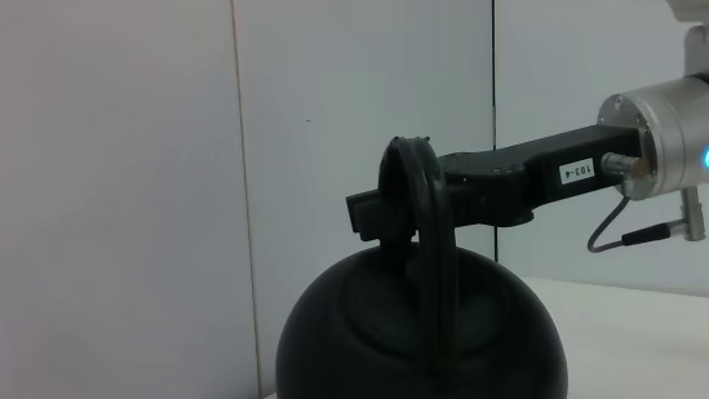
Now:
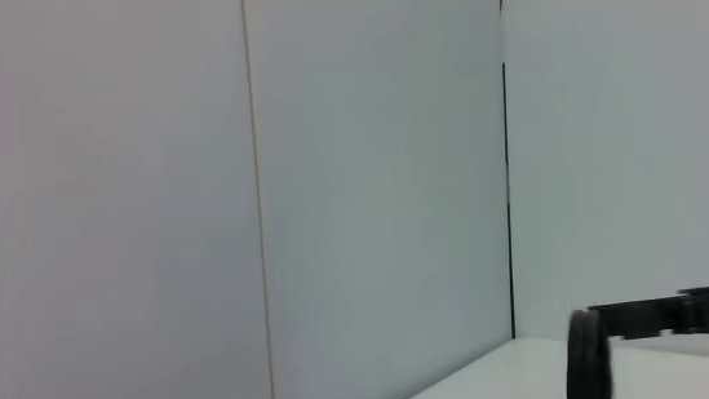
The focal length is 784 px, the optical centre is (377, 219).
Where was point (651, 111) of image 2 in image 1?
[638, 50]
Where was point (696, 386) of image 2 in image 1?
[672, 322]
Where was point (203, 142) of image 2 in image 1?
[185, 68]
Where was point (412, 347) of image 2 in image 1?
hidden
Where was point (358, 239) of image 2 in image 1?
[342, 173]
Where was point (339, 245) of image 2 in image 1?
[322, 179]
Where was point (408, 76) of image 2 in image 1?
[395, 10]
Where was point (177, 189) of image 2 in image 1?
[159, 114]
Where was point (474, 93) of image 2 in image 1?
[462, 30]
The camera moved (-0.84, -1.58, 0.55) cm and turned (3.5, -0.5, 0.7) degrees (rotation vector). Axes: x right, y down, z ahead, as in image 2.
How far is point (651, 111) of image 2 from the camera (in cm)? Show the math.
Match in image 1: (638, 50)
Lens distortion: small
With the camera's turn undone = (638, 50) rotated by (-3.5, 0.5, -0.7) degrees = (641, 96)
Disparity in y = 96 - 111 = -15 px
Pixels from centre = 96 - 219 = -123 px
Depth = (focal length * move down - pixels from centre * move ahead) / disparity = (784 * (-1.58) - (-123) * 0.55) / (-15) = (-1238.72 - (-67.65)) / (-15) = -1171.07 / (-15) = 78.1 cm
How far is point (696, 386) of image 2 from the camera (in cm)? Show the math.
Match in image 1: (672, 322)
Lens distortion: small
With the camera's turn undone = (672, 322) rotated by (-3.5, 0.5, -0.7) degrees = (684, 368)
Disparity in y = 368 - 386 = -18 px
Pixels from centre = 368 - 219 = 149 px
Depth = (focal length * move down - pixels from centre * move ahead) / disparity = (784 * (-1.58) - 149 * 0.55) / (-18) = (-1238.72 - 81.95) / (-18) = -1320.67 / (-18) = 73.4 cm
